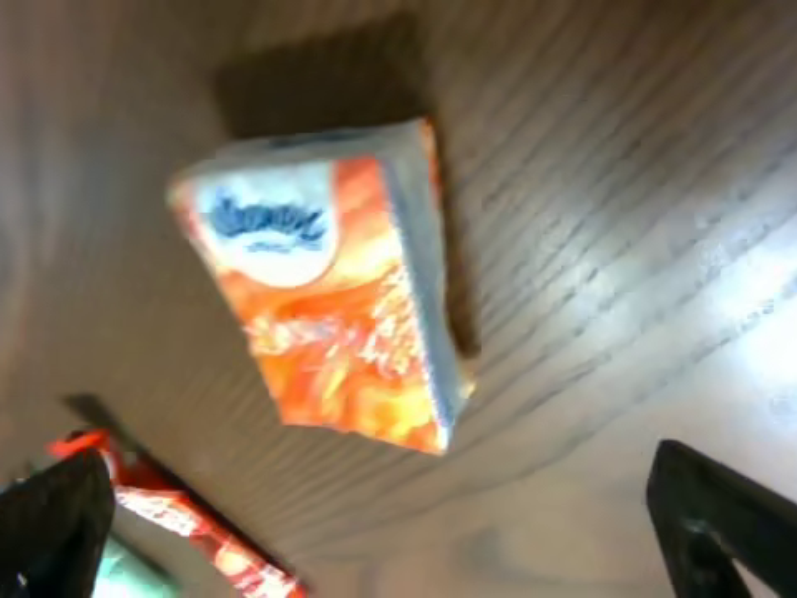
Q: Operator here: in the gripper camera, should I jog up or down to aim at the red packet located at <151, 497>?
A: down
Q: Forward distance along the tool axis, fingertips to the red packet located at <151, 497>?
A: approximately 119mm
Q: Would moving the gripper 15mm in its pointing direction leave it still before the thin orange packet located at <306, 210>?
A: yes
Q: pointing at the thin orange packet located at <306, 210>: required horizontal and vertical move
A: left: 12mm, up: 44mm
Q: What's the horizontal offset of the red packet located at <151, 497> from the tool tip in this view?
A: left: 104mm
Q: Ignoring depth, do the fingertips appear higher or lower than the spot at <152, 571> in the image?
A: higher
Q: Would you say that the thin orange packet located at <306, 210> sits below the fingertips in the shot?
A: no
